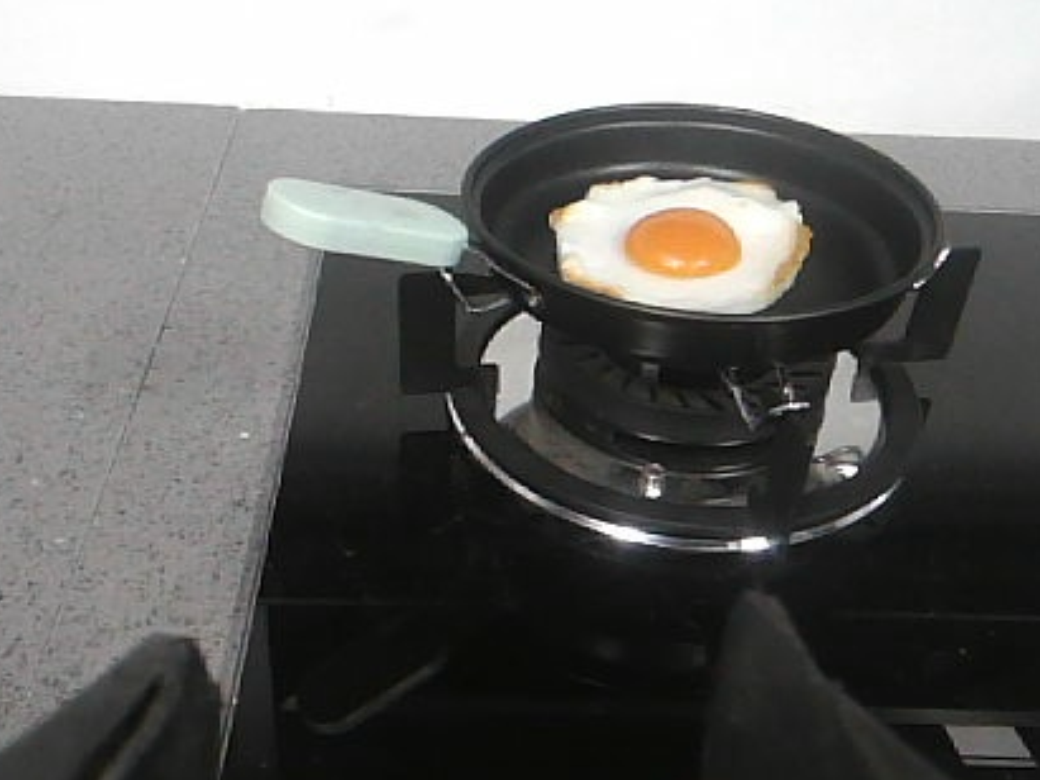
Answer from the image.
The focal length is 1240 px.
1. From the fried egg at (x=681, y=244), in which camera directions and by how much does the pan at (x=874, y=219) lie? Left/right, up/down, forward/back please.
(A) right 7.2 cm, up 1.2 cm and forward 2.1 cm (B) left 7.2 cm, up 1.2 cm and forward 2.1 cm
A
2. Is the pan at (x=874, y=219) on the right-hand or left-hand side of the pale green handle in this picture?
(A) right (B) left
A
